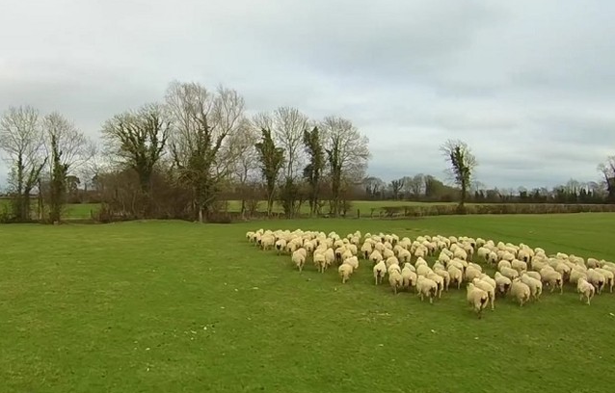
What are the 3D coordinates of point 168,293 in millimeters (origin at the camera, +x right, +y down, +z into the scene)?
(-4242, 2954, 14262)

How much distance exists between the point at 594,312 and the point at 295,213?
4911 cm

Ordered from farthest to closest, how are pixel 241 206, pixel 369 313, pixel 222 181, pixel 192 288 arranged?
pixel 241 206 > pixel 222 181 > pixel 192 288 > pixel 369 313

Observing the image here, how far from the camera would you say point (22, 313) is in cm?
1188

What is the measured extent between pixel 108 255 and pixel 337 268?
1077 cm

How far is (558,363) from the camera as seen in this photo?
926 cm

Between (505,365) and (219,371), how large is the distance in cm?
555

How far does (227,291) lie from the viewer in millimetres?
14717

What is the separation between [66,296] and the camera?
1364 centimetres

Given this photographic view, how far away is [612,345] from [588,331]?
0.89 m

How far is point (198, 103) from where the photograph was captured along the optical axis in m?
51.5

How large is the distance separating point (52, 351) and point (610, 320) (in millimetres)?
13510

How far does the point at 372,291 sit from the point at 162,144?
4426cm

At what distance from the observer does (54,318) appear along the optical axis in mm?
11512

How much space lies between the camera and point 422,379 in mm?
8377

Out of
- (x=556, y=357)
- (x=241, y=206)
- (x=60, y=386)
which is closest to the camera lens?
(x=60, y=386)

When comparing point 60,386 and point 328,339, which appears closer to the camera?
point 60,386

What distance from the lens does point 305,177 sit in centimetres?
6381

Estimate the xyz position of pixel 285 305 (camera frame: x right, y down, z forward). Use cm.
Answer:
(-61, 309, 1314)

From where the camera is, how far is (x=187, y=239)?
29.9 metres

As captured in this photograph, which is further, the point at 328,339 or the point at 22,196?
the point at 22,196

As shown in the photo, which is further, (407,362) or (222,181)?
(222,181)

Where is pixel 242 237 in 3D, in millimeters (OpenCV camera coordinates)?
(-4383, 2768, 31538)
